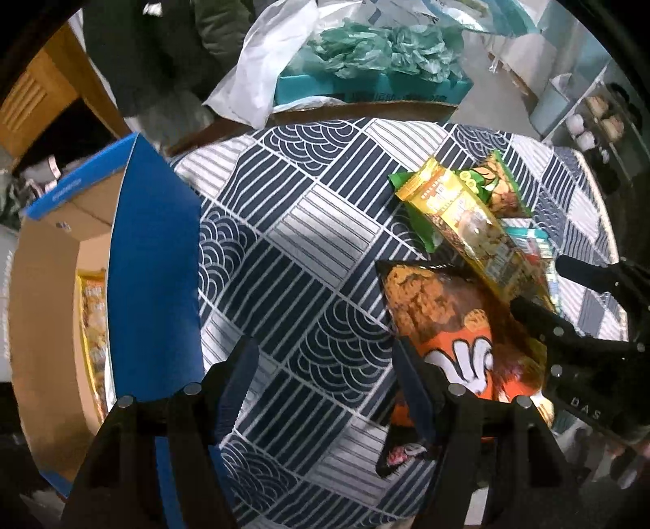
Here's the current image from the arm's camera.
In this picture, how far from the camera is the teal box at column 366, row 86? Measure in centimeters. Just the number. 28.5
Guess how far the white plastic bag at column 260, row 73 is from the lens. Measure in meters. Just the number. 0.255
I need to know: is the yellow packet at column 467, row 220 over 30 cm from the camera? no
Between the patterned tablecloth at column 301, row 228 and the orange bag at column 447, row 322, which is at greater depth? patterned tablecloth
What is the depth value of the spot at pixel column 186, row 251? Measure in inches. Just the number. 7.2
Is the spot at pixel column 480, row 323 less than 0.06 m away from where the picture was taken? no
